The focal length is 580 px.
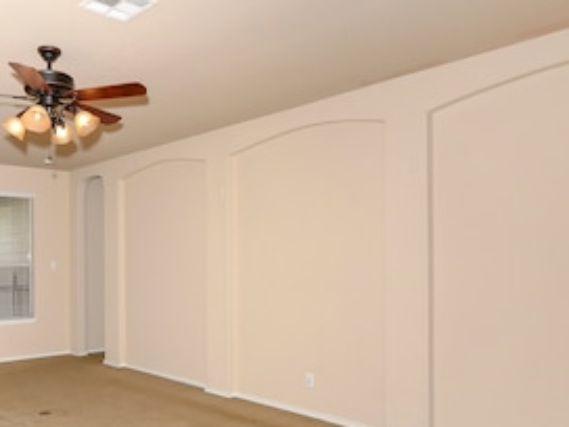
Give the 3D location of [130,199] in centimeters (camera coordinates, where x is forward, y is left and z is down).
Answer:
(733, 200, -18)

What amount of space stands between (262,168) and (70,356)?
13.6ft

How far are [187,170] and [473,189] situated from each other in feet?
10.6

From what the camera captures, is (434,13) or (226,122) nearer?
(434,13)

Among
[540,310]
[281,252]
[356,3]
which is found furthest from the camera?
[281,252]

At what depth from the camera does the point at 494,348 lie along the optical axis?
169 inches

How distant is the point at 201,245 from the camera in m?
6.38

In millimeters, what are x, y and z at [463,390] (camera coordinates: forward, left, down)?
(4410, -1216, 1274)

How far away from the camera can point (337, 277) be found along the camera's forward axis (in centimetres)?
519

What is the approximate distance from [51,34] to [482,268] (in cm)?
322

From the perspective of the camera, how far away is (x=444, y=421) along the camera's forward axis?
446 centimetres

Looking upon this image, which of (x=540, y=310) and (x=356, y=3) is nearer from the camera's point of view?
(x=356, y=3)

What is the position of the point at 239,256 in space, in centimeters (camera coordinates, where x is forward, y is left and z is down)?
(600, 49, 45)

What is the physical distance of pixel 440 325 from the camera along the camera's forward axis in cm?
455

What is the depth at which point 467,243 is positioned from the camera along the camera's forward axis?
448cm

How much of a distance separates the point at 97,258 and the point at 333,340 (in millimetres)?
4461

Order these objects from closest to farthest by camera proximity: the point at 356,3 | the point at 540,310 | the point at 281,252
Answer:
the point at 356,3 → the point at 540,310 → the point at 281,252

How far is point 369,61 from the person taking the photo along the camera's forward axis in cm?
441

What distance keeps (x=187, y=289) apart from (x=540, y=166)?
12.1 ft

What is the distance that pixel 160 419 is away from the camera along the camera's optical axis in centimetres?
487

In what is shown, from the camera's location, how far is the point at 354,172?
16.9 ft

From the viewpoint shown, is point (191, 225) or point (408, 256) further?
point (191, 225)

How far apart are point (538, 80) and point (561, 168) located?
59cm
